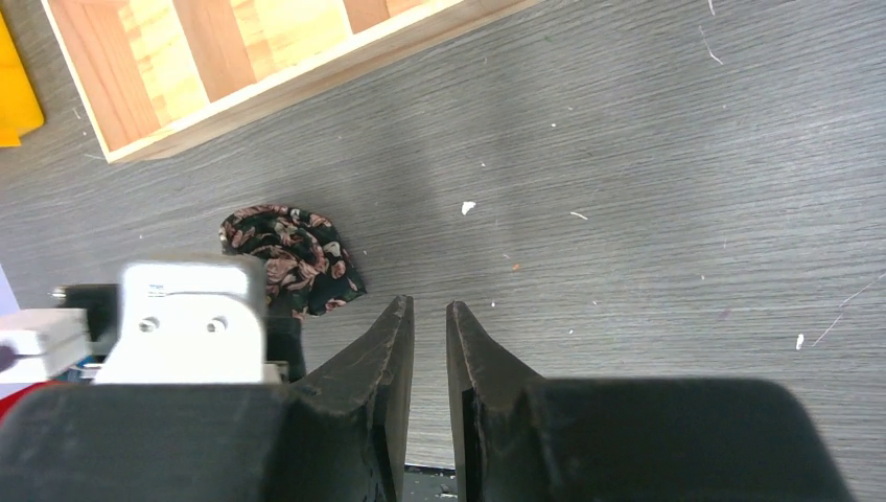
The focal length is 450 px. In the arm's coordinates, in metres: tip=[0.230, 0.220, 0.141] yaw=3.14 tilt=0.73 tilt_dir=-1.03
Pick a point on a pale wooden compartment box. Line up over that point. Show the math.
Pale wooden compartment box: at (229, 47)
Spot straight below the gripper: (525, 235)
Offset right in the image ≈ -0.192 m
Offset up in the image ≈ 0.112 m
Image right, in the arm's axes = (cos(yaw), sin(yaw)) = (cos(3.14), sin(3.14)) = (-1.000, 0.002)
Image up, in the arm's axes = (-sin(yaw), cos(yaw)) = (-0.002, -1.000)
Move = offset right * image right + offset up * image up = -0.192 * (-1.000, 0.002) + 0.112 * (-0.002, -1.000) = (0.192, -0.112) m
Target = tip + move = (0.230, 0.220) + (0.192, -0.112) = (0.422, 0.108) m
Length of the move = sqrt(0.192^2 + (-0.112)^2) = 0.222 m
Lined up already (within 0.02 m)? 0.222 >= 0.02, so no
